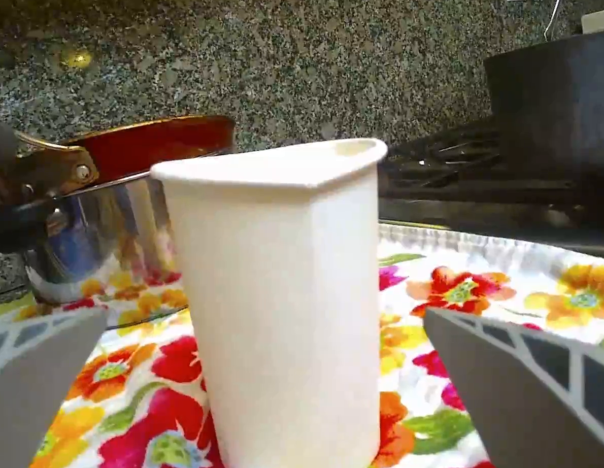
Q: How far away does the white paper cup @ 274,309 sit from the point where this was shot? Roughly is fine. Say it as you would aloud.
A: One hundred thirty-seven millimetres.
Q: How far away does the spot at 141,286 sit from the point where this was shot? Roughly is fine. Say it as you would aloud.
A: Three hundred thirty-seven millimetres.
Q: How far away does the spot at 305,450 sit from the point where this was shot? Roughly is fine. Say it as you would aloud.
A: One hundred fifty-six millimetres.
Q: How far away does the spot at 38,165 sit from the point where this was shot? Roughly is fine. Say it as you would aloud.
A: Two hundred eighty-six millimetres.
